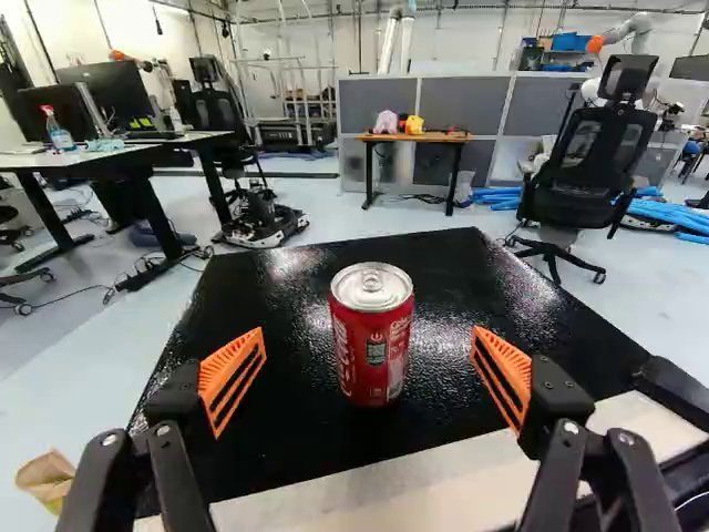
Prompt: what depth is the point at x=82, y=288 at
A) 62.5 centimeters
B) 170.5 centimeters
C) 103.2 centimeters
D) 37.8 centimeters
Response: B)

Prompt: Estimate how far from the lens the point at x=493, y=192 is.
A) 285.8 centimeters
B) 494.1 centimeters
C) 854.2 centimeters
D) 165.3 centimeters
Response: A)

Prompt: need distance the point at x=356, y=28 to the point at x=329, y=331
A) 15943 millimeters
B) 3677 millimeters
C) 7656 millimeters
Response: C)

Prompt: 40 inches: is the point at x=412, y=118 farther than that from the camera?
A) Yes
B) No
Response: A)

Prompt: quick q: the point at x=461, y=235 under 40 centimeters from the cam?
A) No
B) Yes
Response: A)

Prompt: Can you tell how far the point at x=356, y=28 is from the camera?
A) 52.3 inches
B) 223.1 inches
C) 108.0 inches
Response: B)

